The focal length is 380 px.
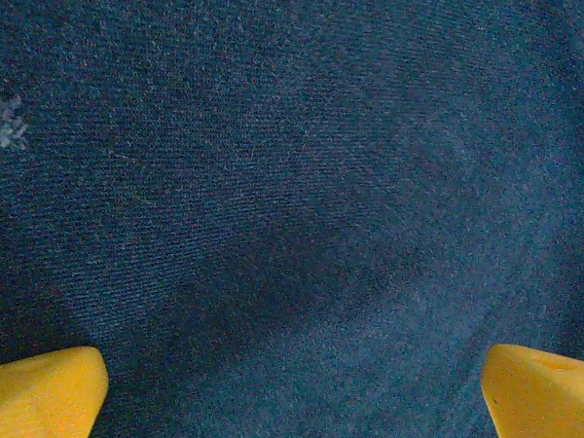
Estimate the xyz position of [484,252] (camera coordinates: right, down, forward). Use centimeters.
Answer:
(7.8, 1.4, 15.6)

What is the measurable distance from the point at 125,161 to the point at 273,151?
1.42 inches

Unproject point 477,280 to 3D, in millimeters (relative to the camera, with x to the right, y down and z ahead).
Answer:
(77, 26, 158)

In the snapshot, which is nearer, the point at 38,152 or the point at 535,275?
the point at 38,152

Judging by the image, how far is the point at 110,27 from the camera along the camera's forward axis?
0.07 m

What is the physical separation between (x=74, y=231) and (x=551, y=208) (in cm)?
18.9

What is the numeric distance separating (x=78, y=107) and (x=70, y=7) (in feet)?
0.06

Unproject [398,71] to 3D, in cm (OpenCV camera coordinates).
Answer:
(3.1, -4.3, 11.2)

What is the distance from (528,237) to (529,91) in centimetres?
6.4

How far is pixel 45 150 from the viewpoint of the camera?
0.07 m

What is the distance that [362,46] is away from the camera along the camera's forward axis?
0.10 meters

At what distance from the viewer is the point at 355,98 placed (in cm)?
10.7

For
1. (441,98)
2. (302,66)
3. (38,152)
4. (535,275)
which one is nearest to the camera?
(38,152)

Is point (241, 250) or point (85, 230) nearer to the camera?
point (85, 230)

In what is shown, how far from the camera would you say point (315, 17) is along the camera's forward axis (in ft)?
0.31

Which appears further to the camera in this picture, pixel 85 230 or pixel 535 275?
pixel 535 275

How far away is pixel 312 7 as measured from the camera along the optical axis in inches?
3.67

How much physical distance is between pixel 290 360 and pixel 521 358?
65 millimetres

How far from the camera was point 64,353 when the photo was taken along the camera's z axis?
0.268ft

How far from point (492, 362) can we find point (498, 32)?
105 mm

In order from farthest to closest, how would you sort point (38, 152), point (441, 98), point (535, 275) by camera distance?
point (535, 275) > point (441, 98) > point (38, 152)

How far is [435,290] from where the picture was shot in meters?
0.14

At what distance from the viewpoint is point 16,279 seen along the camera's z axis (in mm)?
79
